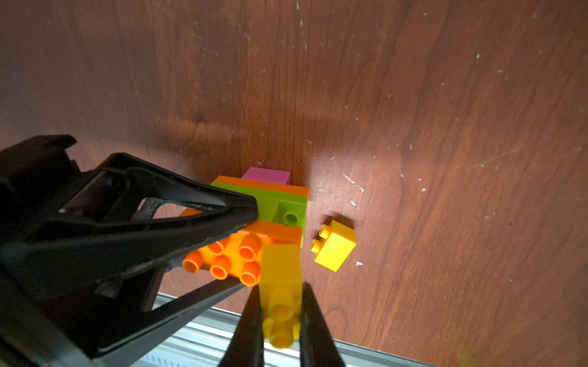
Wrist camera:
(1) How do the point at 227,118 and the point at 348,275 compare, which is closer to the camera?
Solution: point at 227,118
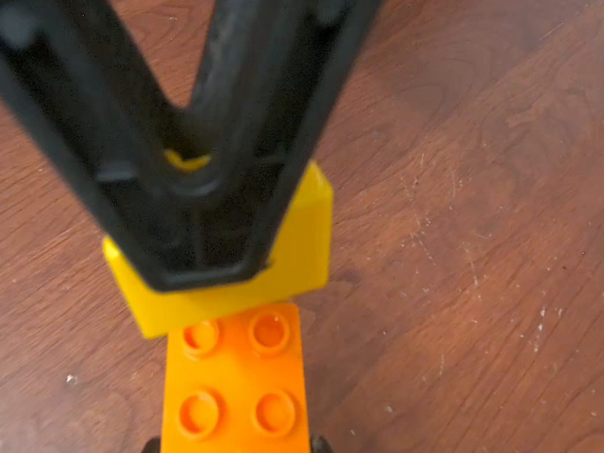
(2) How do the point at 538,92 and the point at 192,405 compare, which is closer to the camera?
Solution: point at 192,405
